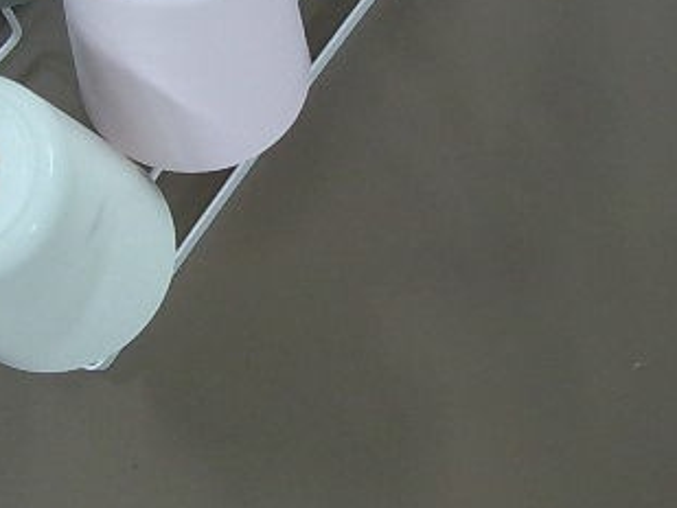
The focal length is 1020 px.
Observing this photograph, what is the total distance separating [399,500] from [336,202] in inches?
4.76

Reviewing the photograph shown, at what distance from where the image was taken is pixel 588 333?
40.6 centimetres

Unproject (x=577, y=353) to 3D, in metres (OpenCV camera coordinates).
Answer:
(0.096, 0.040, 0.405)

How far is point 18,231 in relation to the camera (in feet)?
0.822

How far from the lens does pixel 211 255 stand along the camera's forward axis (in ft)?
1.348

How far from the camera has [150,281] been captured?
31.2cm

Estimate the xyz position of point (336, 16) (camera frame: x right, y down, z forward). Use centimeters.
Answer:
(-0.1, -9.9, 42.6)

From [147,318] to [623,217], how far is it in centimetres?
20.2

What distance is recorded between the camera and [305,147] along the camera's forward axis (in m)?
0.418

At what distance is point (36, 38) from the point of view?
0.423m

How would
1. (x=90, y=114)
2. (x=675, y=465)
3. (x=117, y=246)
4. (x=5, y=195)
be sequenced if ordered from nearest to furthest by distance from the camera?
(x=5, y=195) < (x=117, y=246) < (x=90, y=114) < (x=675, y=465)

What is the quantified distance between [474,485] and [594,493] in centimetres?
4.8

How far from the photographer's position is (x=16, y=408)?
0.402 meters

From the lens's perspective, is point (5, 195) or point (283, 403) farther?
point (283, 403)

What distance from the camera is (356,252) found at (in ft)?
1.349

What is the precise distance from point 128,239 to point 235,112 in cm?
4.9

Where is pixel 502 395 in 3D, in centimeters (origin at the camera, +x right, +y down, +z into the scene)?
(6.5, 5.6, 40.2)

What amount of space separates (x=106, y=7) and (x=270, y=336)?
0.173m

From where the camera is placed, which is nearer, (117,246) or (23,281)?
(23,281)

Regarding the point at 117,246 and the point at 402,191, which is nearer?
the point at 117,246

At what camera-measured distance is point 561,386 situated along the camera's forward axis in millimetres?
403

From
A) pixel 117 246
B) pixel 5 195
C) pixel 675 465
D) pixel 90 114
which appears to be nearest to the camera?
pixel 5 195

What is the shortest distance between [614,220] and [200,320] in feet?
0.567
